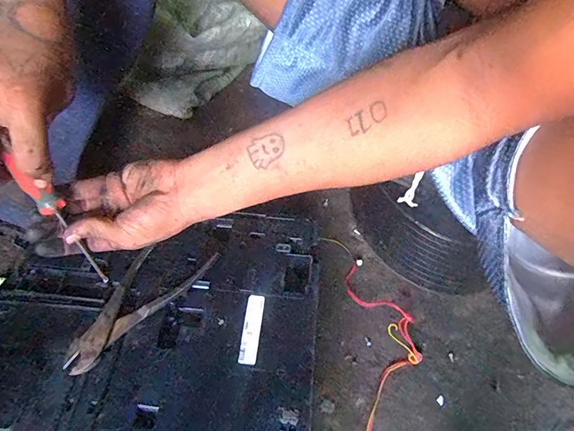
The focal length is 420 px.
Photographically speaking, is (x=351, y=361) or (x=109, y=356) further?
(x=351, y=361)

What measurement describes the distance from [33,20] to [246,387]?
1.061 feet

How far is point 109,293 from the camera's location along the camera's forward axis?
0.411m

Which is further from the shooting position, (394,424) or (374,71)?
(394,424)

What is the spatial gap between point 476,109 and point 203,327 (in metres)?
0.294

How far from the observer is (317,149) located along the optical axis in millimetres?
299

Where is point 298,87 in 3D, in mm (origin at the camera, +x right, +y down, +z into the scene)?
(11, -139, 451)

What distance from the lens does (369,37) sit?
390 millimetres

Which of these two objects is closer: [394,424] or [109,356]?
[109,356]

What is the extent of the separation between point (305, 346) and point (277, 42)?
294 millimetres

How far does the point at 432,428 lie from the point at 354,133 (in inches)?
14.48

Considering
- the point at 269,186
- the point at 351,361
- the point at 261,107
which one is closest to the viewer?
the point at 269,186

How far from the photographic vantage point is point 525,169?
28.0cm

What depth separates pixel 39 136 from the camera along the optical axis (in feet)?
0.864

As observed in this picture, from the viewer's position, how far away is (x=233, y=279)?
16.78 inches

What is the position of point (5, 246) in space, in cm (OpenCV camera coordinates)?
(-38.9, 4.3, 55.0)

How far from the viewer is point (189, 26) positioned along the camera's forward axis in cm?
70.3

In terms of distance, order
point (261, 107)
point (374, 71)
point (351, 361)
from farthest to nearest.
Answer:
point (261, 107)
point (351, 361)
point (374, 71)

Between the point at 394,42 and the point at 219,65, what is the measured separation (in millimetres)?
462

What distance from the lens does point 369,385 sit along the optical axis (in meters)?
0.488

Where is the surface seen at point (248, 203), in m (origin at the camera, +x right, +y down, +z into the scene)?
(-0.033, -0.010, 0.349)

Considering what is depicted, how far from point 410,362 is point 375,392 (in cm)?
5.9

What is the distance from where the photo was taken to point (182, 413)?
0.351m
